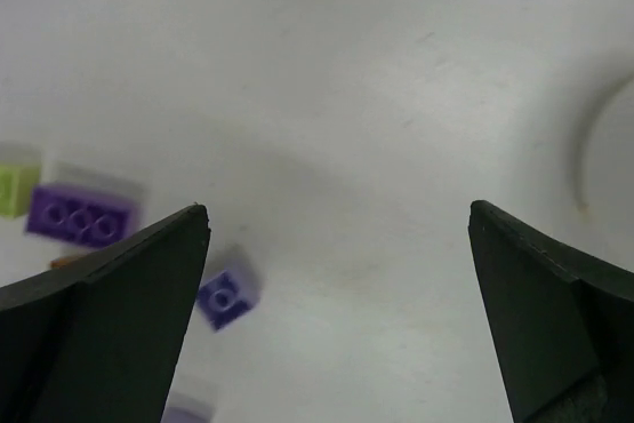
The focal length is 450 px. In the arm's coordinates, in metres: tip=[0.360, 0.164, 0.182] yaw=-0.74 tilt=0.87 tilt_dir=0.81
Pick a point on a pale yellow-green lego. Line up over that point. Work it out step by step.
Pale yellow-green lego: pixel (10, 182)
Where the gripper would land: (341, 181)
Error right in the image ~ -0.213 m
Error up in the image ~ 0.002 m
Image right, in the arm's axes = (cos(yaw), sin(yaw)) = (cos(-0.74), sin(-0.74)) = (0.738, -0.674)
Image up, in the arm's axes = (-sin(yaw), cos(yaw)) = (0.674, 0.738)
Move = error right * image right + error up * image up = -0.213 * (0.738, -0.674) + 0.002 * (0.674, 0.738) = (-0.156, 0.145) m
Goal = tip + move = (0.360, 0.164) + (-0.156, 0.145) = (0.204, 0.309) m
Length of the move = sqrt((-0.156)**2 + 0.145**2) = 0.213 m
Lined up before the move (within 0.02 m)? 0.213 >= 0.02, so no
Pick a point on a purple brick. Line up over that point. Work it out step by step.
Purple brick: pixel (73, 214)
Where the gripper would land: (341, 181)
Error right in the image ~ -0.171 m
Error up in the image ~ -0.019 m
Image right, in the arm's axes = (cos(yaw), sin(yaw)) = (cos(-0.74), sin(-0.74)) = (0.738, -0.674)
Image up, in the arm's axes = (-sin(yaw), cos(yaw)) = (0.674, 0.738)
Move = error right * image right + error up * image up = -0.171 * (0.738, -0.674) + (-0.019) * (0.674, 0.738) = (-0.139, 0.101) m
Goal = tip + move = (0.360, 0.164) + (-0.139, 0.101) = (0.221, 0.265) m
Length of the move = sqrt((-0.139)**2 + 0.101**2) = 0.172 m
Lined up before the move (within 0.02 m)? 0.172 >= 0.02, so no
